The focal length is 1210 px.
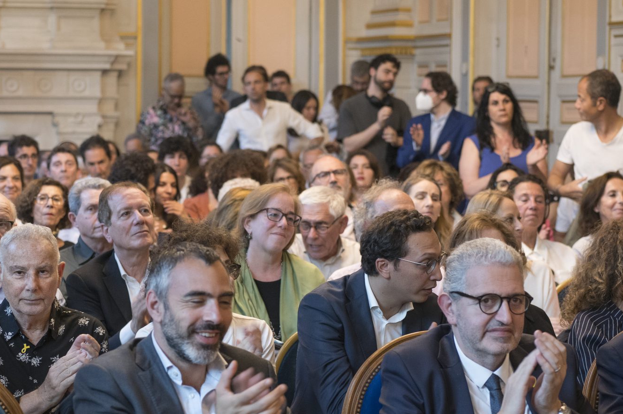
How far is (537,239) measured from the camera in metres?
4.95

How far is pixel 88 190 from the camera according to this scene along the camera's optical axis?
4.61m

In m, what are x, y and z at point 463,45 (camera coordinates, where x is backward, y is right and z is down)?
(-10.40, 1.30, -1.38)

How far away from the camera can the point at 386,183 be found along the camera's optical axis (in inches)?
190

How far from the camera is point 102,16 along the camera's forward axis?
10.8 metres

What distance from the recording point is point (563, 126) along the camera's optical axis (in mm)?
9520

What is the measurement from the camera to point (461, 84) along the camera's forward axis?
10.5m

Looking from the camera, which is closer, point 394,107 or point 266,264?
point 266,264

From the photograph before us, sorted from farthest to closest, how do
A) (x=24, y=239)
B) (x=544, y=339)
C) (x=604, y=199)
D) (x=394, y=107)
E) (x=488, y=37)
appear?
(x=488, y=37) > (x=394, y=107) > (x=604, y=199) > (x=24, y=239) > (x=544, y=339)

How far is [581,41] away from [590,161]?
3.08 meters

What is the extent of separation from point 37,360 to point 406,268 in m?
1.02

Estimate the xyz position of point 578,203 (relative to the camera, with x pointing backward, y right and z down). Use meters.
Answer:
(-5.57, 1.21, -0.02)

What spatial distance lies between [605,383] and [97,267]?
1737mm

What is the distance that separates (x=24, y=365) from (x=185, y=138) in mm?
4198

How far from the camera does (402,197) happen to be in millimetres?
4239

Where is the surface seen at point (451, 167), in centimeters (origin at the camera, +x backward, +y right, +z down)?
(-543, 62, -18)

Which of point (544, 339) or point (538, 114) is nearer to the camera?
point (544, 339)

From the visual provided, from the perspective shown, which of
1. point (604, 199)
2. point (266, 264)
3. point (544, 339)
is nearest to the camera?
point (544, 339)

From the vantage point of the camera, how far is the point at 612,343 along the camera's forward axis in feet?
9.95

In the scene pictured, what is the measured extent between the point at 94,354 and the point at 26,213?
7.57ft

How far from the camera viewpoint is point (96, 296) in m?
3.86

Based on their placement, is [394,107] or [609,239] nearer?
[609,239]

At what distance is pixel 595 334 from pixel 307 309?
3.04 feet
